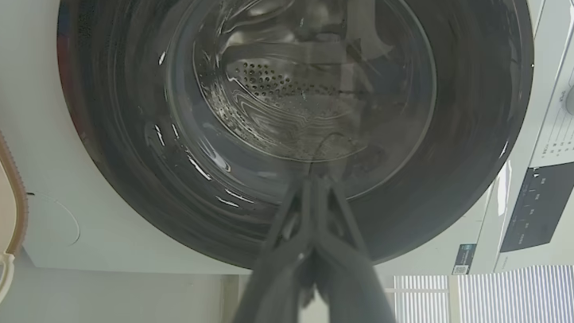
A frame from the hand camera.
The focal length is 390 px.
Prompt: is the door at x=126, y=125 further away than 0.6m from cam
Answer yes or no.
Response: No.

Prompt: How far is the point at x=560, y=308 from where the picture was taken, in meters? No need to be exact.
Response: 1.70m.

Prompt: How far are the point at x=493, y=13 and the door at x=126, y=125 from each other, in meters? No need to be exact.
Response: 0.40m.

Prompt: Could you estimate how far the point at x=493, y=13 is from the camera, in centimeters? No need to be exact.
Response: 35cm.

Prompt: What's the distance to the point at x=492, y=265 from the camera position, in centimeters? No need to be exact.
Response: 57cm.

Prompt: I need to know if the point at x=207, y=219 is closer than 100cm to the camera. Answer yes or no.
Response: Yes.

